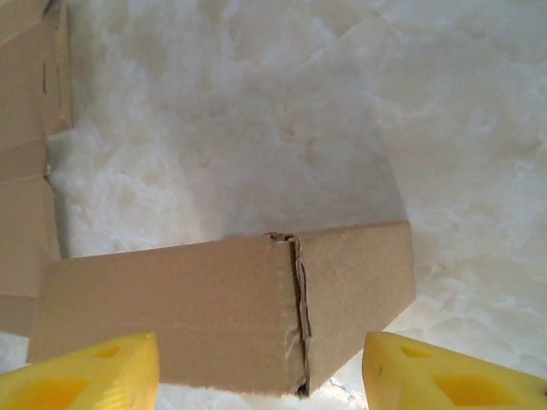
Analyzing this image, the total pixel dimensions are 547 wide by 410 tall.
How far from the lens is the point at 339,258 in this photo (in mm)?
156

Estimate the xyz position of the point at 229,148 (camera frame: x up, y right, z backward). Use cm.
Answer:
(4.7, -3.7, -33.0)

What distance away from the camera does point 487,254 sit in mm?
233

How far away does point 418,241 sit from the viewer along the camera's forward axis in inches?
9.93

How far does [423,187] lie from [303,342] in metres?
0.159

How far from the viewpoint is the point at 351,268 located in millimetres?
165

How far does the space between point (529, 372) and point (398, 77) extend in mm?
189

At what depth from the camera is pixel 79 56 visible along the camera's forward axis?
17.49 inches

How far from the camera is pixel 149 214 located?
382 millimetres

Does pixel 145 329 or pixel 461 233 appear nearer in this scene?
pixel 145 329

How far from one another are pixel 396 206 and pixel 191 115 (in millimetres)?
197

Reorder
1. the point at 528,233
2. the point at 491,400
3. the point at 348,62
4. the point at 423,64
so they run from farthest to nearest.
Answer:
1. the point at 348,62
2. the point at 423,64
3. the point at 528,233
4. the point at 491,400

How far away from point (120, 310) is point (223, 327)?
5.6 centimetres

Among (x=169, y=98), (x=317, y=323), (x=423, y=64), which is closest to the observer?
(x=317, y=323)

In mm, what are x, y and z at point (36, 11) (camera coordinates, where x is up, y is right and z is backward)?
(246, -301, -484)

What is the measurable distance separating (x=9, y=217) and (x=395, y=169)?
20.28 inches

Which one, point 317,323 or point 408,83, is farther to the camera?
point 408,83

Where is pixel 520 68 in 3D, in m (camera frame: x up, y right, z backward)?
(0.076, 0.138, -0.224)

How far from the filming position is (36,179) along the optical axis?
0.476 metres

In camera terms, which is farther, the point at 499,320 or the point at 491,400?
the point at 499,320

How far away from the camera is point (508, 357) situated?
22.7cm

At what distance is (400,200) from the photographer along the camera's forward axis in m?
0.258

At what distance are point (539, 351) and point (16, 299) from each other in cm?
57.3
